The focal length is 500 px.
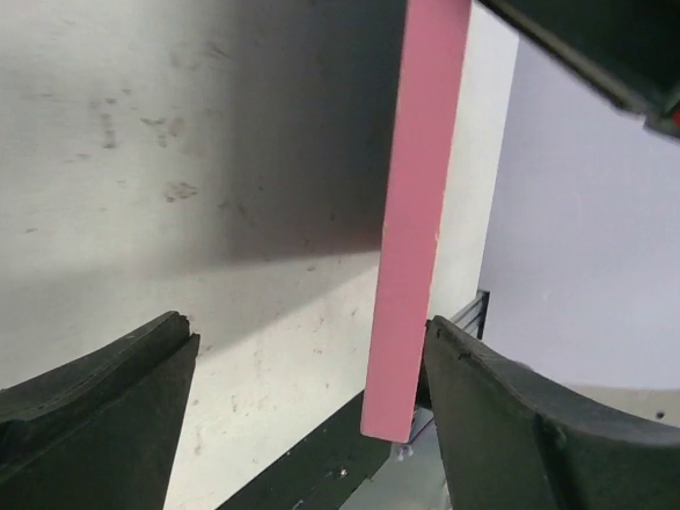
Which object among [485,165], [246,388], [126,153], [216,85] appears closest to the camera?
[126,153]

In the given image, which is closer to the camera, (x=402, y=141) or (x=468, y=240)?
(x=402, y=141)

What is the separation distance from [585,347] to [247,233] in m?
0.709

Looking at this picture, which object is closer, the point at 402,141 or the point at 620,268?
the point at 402,141

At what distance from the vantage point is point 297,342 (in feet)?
1.279

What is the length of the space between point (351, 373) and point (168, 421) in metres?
0.377

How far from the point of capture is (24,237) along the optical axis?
0.195m

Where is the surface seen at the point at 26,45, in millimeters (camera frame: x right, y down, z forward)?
(-117, -78, 182)

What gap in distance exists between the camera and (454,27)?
0.164m

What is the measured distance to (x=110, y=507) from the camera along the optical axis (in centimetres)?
9.2

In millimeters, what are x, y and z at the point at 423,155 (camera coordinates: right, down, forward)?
(29, -34, 176)

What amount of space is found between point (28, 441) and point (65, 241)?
16.4 cm

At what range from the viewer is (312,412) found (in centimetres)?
43.7

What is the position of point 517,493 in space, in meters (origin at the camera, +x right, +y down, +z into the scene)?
(0.027, 0.037, 0.077)

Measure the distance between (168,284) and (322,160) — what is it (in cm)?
15.4

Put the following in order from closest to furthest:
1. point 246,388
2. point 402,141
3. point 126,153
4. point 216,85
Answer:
point 402,141 < point 126,153 < point 216,85 < point 246,388

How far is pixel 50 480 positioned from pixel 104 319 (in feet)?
0.581

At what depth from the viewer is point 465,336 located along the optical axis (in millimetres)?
120

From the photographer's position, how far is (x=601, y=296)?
2.627ft

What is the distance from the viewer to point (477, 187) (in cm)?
72.4

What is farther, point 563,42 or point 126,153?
point 126,153

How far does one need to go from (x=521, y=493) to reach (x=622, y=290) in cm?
81.8

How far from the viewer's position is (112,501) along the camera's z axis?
0.306ft
